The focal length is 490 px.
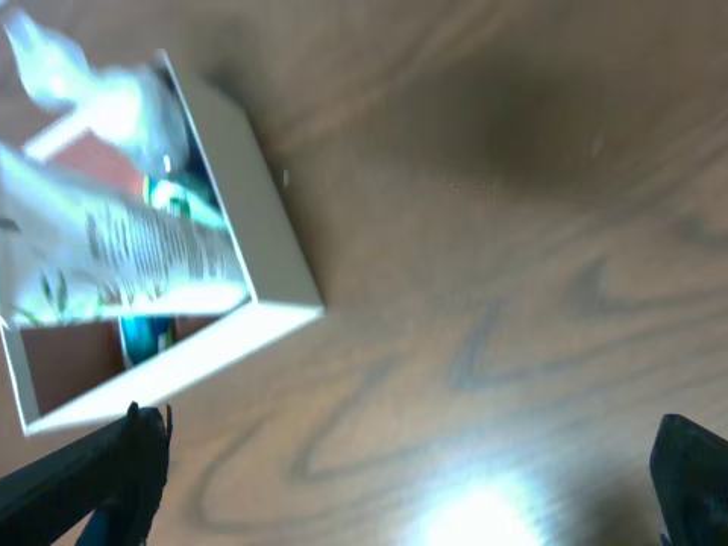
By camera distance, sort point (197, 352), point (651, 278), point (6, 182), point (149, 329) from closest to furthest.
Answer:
point (6, 182), point (651, 278), point (197, 352), point (149, 329)

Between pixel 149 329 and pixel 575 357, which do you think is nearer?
pixel 575 357

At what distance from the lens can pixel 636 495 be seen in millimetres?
283

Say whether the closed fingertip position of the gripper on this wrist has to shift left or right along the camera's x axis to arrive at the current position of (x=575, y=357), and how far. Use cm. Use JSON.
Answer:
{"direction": "right", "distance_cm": 12.8}

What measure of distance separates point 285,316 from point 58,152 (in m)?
0.218

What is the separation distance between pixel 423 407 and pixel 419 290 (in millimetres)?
81

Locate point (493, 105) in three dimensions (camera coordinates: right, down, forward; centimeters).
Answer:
(9.3, -12.1, 34.6)

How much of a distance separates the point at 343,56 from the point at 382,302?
20.1 cm

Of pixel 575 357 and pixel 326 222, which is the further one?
pixel 326 222

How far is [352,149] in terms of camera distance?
0.383 m

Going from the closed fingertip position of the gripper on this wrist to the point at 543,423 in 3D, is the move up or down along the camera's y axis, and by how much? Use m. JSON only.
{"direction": "down", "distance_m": 0.063}

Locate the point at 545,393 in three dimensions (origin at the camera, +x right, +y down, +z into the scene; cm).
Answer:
(11.8, 7.8, 31.0)

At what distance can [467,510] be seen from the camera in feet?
1.046

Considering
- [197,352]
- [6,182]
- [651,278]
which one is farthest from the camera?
[197,352]

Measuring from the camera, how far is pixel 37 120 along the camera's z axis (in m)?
0.513

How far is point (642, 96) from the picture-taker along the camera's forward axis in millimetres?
309

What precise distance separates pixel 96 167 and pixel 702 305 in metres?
0.456

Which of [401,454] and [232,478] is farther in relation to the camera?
[232,478]

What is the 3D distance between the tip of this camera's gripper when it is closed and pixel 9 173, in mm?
203

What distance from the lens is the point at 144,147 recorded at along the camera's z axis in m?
0.313

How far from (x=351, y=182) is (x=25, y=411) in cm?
27.2

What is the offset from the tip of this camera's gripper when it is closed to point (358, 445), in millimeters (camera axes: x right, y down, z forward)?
(-12, 88, 257)

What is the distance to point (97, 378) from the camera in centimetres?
41.8

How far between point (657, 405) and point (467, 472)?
0.127m

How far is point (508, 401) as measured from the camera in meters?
0.317

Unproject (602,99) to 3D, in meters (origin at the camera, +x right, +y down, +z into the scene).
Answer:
(0.162, -0.118, 0.318)

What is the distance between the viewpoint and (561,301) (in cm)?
31.3
